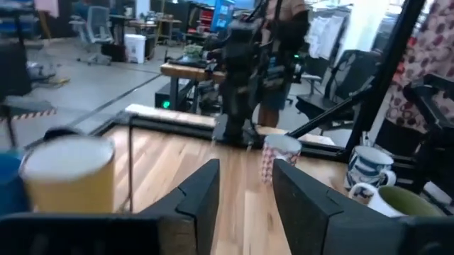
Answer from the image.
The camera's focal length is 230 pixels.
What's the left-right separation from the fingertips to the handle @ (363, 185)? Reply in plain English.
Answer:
The lateral offset of the handle @ (363, 185) from the gripper fingertips is 10.3 inches right.
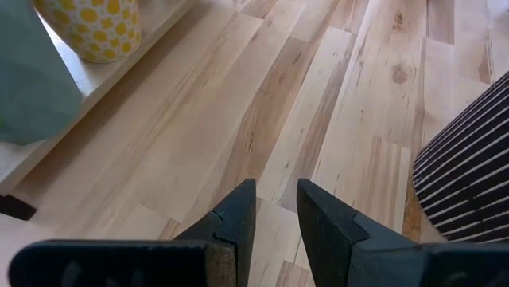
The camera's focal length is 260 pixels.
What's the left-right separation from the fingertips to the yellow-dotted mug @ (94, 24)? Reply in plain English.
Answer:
The lateral offset of the yellow-dotted mug @ (94, 24) from the gripper fingertips is 5.5 inches left.
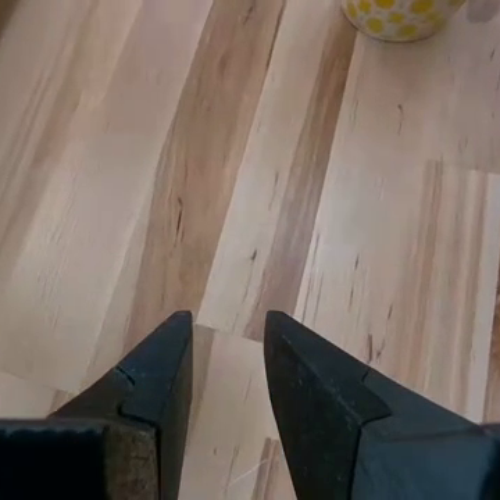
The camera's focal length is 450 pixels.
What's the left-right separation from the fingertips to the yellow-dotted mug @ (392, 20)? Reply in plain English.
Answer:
The lateral offset of the yellow-dotted mug @ (392, 20) from the gripper fingertips is 3.6 inches right.
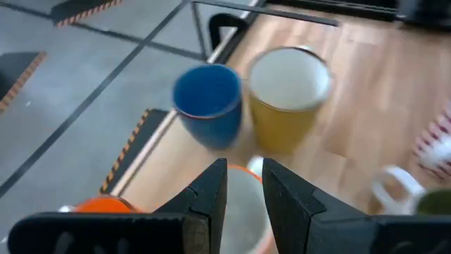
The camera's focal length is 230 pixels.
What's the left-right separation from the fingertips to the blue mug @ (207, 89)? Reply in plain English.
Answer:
The lateral offset of the blue mug @ (207, 89) from the gripper fingertips is 1.4 inches left.
